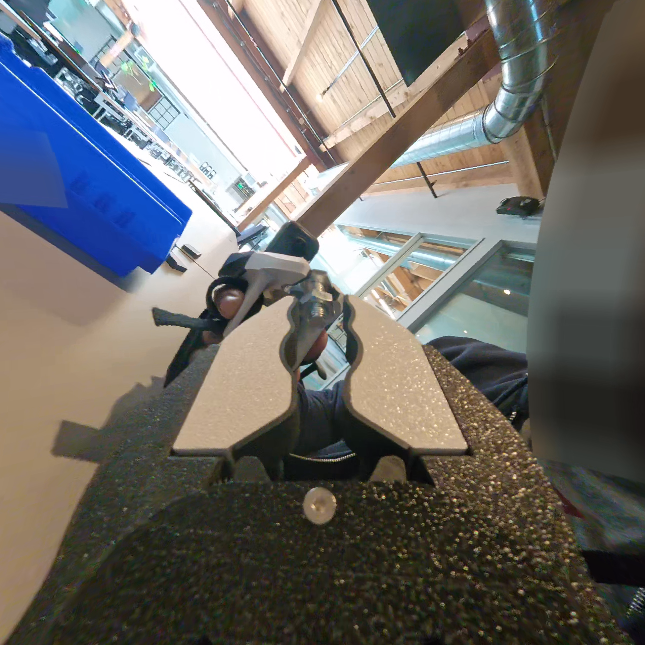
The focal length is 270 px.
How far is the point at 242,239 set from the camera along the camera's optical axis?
227.7 centimetres

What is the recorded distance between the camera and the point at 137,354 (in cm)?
25.8

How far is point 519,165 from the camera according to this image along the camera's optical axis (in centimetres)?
226.4

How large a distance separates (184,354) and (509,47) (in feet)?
7.61

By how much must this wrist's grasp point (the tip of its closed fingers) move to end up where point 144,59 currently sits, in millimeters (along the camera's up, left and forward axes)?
(4438, 3012, 4432)

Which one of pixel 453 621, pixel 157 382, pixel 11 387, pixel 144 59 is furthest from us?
pixel 144 59

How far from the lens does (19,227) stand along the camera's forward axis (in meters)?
0.26

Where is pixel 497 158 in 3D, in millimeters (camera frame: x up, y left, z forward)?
(1831, -1951, 3026)

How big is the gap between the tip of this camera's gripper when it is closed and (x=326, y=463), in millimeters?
220

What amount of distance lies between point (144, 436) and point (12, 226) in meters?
0.33

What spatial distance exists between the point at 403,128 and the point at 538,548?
7.296 ft

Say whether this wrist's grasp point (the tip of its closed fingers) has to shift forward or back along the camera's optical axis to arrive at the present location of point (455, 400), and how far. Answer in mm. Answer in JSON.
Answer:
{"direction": "back", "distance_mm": 69}

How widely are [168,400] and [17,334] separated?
0.20 metres

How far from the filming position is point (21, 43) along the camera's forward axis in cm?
276.9

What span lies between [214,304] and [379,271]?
3361 mm

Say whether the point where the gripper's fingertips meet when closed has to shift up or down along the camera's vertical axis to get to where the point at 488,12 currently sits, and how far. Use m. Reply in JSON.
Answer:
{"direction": "up", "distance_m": 1.670}

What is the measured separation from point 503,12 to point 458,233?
1646 mm

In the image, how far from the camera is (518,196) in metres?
2.56

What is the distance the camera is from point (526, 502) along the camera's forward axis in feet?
0.17

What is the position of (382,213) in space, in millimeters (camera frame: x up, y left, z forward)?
(1840, -1015, 4553)

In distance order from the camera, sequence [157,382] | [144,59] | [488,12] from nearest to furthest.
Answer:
[157,382]
[488,12]
[144,59]

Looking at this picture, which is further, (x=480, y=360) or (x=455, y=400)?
(x=480, y=360)

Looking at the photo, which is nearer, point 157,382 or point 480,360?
point 157,382

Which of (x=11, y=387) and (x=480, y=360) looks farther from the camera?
(x=480, y=360)

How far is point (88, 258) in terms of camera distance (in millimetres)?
314

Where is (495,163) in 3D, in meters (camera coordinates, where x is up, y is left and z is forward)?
(1.820, -1.974, 3.096)

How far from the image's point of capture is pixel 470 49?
5.611 ft
